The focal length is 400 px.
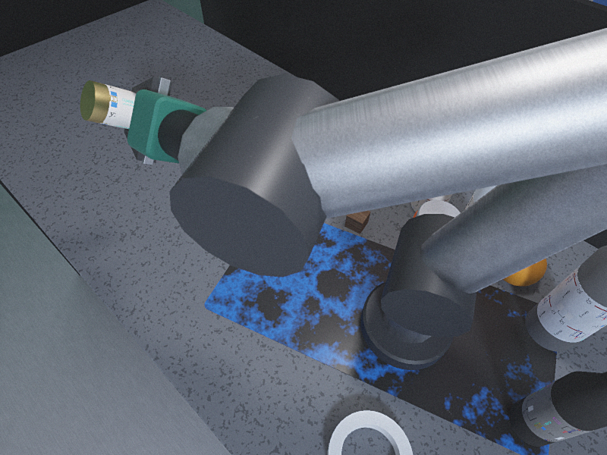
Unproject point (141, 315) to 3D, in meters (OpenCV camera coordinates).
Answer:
(-0.262, 0.143, 0.650)

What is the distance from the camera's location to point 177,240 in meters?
0.740

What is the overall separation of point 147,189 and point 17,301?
1.280m

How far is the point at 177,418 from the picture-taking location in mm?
1414

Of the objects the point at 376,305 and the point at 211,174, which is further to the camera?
the point at 376,305

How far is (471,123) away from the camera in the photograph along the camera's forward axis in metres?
0.237

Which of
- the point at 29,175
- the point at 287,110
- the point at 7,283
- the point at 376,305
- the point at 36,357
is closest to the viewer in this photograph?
the point at 287,110

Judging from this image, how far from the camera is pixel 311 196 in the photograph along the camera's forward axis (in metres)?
0.267

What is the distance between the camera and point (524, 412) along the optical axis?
1.740ft

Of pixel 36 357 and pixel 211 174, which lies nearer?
pixel 211 174

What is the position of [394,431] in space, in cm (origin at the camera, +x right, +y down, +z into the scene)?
(12.1, 27.2, 53.5)

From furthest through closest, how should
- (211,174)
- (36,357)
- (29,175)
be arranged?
(36,357) > (29,175) > (211,174)

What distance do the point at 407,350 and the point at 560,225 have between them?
12.67 inches

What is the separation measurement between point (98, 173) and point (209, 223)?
26.15 inches

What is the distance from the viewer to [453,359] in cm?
61.8

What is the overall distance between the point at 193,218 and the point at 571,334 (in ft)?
1.874

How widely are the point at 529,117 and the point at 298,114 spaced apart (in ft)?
0.473

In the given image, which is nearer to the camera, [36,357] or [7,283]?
[36,357]

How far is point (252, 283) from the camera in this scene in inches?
27.10

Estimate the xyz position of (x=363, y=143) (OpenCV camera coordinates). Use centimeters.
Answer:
(3.8, -5.3, 25.5)

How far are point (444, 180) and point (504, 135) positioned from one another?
0.140ft

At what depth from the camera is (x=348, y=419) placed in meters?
0.543

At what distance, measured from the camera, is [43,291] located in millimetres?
1695
